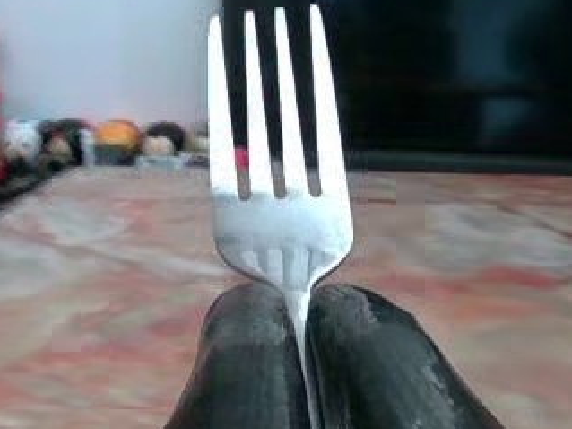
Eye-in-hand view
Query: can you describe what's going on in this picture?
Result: two dark gripper fingers are holding a shiny silver fork in front of the camera. behind it is a blurry surface with a mottled pinkish and grey pattern, with some small colorful objects along the far left. there's a big dark panel at the back right and a pale wall at the back left.
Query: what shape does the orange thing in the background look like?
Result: it looks roundish, though it's quite blurry.
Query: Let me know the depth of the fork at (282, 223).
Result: 11.7 centimetres
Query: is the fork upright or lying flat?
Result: it's upright, with its tines pointing up.
